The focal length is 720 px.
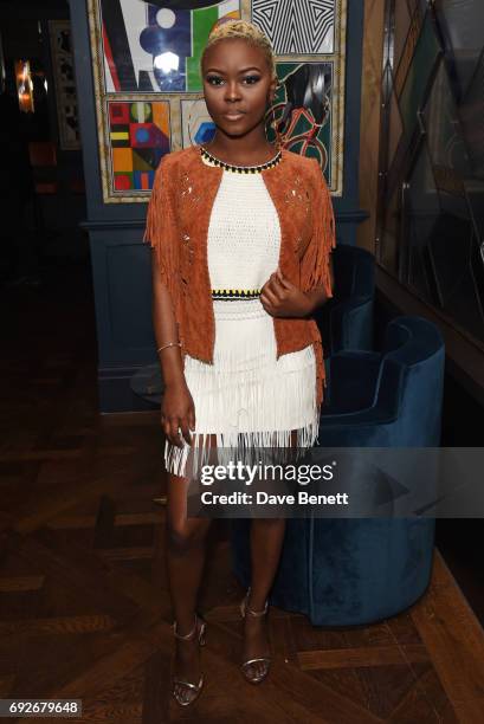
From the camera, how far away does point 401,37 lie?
12.6 ft

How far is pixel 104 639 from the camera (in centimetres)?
207

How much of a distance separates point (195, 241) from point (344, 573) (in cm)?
103

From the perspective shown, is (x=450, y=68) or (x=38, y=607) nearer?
(x=38, y=607)

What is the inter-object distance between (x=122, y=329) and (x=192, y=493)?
2204 mm

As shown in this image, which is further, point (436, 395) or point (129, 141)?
point (129, 141)

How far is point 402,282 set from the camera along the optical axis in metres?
3.69

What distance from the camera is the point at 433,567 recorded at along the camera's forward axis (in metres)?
2.40

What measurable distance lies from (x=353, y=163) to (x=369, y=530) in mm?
2129

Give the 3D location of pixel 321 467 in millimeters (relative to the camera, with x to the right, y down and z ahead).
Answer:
(206, 275, 1867)

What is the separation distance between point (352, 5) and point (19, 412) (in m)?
2.62

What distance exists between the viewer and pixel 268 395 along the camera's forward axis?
1630 mm

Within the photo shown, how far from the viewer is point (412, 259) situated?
356 centimetres

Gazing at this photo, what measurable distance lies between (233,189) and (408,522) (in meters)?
1.08

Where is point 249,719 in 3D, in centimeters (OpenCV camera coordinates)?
(2, 88, 178)

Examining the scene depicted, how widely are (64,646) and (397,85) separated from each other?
10.7 feet

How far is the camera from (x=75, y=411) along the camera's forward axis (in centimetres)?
387

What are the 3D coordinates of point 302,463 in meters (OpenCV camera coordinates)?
(0.15, 0.26, 1.84)

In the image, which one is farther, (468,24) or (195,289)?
(468,24)

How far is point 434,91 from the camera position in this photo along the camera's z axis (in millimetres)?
3135

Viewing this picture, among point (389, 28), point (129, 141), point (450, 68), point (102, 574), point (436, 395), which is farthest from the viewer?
point (389, 28)

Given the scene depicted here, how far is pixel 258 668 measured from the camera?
1896 millimetres

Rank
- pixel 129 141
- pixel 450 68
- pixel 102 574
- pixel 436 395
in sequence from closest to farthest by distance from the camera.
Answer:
pixel 436 395
pixel 102 574
pixel 450 68
pixel 129 141
